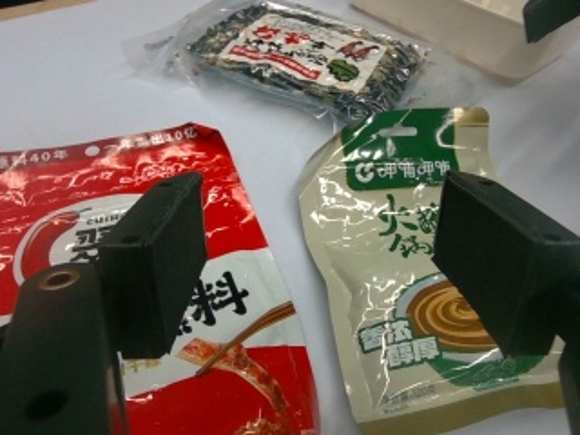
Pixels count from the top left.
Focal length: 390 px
The camera sees the spot at (147, 49) at a depth of 33.3 centimeters.
In this image, the depth of the red pouch located at (11, 214) is roughly 20.6 centimeters.
From the camera, the spot at (40, 196) is more distant than the spot at (528, 267) by 14.1 centimeters.
